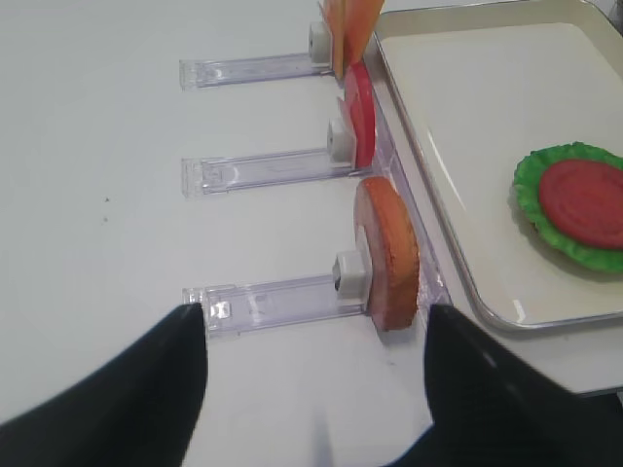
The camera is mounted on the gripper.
(1) Between the surface at (180, 277) and the cheese at (338, 29), which is at greater depth?
A: the surface at (180, 277) B: the cheese at (338, 29)
Solution: B
(2) What's the depth to the surface at (282, 429)?
A: 13.7 cm B: 29.2 cm C: 62.4 cm D: 133.3 cm
Solution: B
(3) distance the surface at (434, 341) and the cheese at (338, 29)
A: 106.8 cm B: 179.3 cm C: 63.6 cm D: 37.9 cm
Solution: D
(4) Need depth of the surface at (274, 192) from the camera.
A: 116.2 cm B: 68.2 cm C: 23.5 cm D: 40.1 cm
Solution: D
